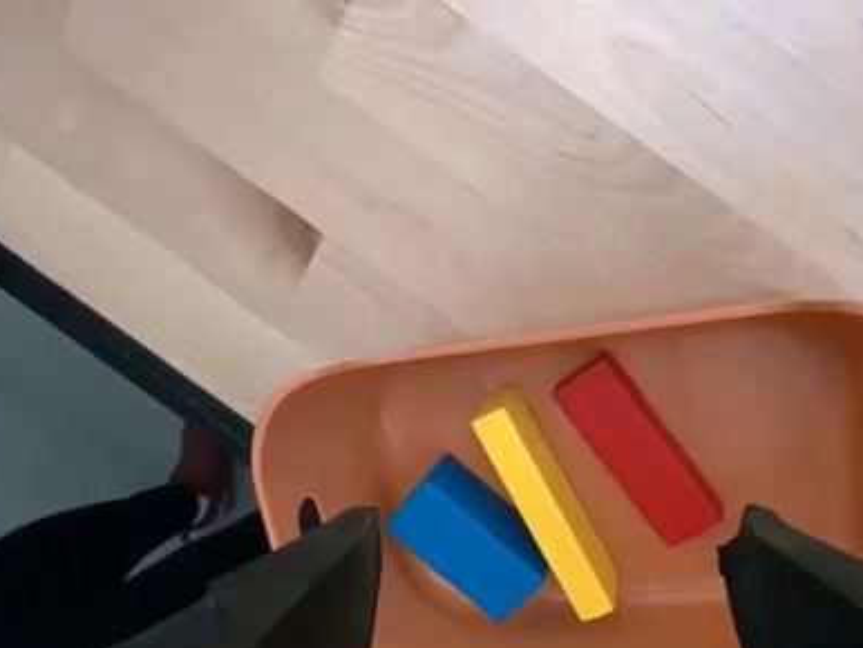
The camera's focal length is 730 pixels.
Out of the long yellow block at [504, 425] and the orange tray at [803, 392], the one positioned closer to the gripper's fingertips is the long yellow block.
Measured against the orange tray at [803, 392], the long blue block at [454, 523] falls to the left in the image.
Along the image's vertical axis, the long yellow block at [504, 425] is displaced from the long blue block at [454, 523] in this direction: up.
Compared with the orange tray at [803, 392], the red block at [609, 412] sits to the left in the photo.
